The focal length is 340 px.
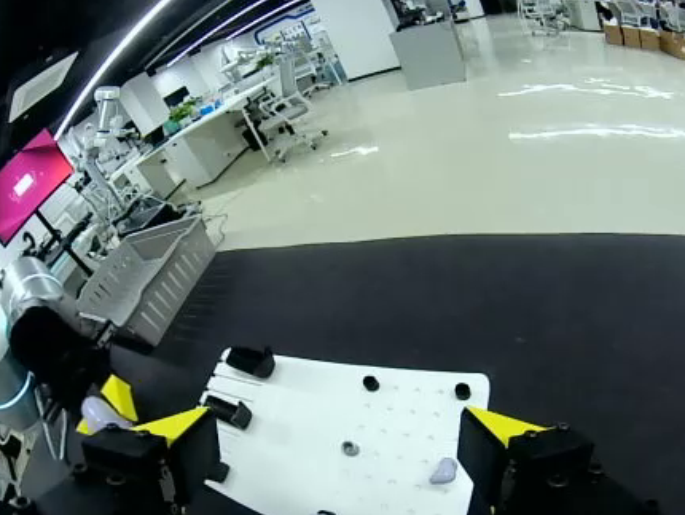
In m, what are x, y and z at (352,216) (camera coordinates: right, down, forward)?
(0.061, -0.247, 1.996)

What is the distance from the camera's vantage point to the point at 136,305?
426 mm

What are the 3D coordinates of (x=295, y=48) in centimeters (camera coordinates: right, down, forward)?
(-69.9, -313.1, 429.3)

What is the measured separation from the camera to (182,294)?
520mm

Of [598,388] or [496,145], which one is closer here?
[598,388]

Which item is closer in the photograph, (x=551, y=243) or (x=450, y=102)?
(x=551, y=243)

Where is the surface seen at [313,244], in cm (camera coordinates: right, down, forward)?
(-4.3, -1.9, 48.8)

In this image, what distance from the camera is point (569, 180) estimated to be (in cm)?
147.7

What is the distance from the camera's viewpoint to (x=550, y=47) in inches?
139.68

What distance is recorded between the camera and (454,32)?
3.04m

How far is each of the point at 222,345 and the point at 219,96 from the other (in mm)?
4731

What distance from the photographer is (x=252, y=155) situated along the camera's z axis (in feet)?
12.73

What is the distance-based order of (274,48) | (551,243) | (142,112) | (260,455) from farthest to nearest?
(142,112), (274,48), (551,243), (260,455)

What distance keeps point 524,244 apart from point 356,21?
4995 millimetres

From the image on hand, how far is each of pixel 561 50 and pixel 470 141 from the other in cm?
330.9

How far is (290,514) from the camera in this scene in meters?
0.21

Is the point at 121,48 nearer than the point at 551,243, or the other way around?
the point at 551,243

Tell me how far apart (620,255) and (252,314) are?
1.460 feet

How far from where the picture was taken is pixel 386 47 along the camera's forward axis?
164.42 inches

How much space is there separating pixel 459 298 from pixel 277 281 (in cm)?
24.7

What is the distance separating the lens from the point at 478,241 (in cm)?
36.5

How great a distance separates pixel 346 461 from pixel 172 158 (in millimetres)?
4150

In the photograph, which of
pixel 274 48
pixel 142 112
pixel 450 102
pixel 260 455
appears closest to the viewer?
pixel 260 455
